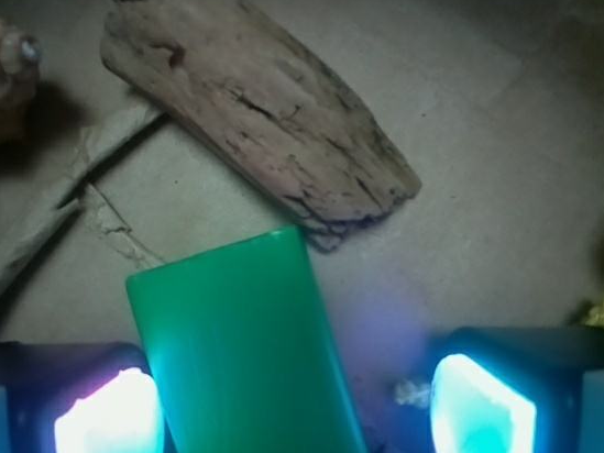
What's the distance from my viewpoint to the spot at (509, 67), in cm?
7 cm

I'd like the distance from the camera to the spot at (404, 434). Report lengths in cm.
7 cm

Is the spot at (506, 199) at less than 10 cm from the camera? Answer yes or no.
yes

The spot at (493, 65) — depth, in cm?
7 cm

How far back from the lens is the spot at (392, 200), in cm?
7 cm

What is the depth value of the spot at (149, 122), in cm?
7 cm

